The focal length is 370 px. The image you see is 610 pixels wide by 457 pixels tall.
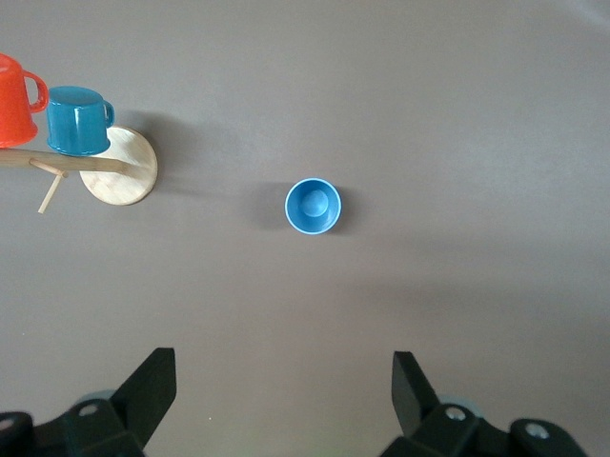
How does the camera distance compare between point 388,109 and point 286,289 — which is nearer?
point 388,109

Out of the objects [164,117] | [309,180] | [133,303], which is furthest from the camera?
[133,303]

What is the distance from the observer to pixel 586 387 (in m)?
0.656

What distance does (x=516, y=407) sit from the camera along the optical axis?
66.5 centimetres

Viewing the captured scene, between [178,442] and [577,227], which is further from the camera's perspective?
[178,442]

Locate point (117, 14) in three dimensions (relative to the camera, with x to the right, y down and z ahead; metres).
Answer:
(-0.308, -0.354, 0.593)

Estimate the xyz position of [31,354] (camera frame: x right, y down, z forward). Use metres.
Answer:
(-0.514, 0.227, 0.681)

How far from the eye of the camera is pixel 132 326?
66.8 centimetres

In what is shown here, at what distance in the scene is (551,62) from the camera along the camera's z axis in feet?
1.906

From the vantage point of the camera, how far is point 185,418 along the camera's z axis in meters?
0.690

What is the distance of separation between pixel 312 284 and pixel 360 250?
4.03 inches

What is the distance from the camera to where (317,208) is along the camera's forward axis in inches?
24.56

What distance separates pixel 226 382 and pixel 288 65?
1.855ft

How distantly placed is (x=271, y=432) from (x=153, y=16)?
0.754 metres

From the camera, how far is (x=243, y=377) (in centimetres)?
67.5

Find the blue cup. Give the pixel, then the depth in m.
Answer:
(314, 206), 0.624 m

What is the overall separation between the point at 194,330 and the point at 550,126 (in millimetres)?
697

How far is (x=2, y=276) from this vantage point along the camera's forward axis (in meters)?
0.662
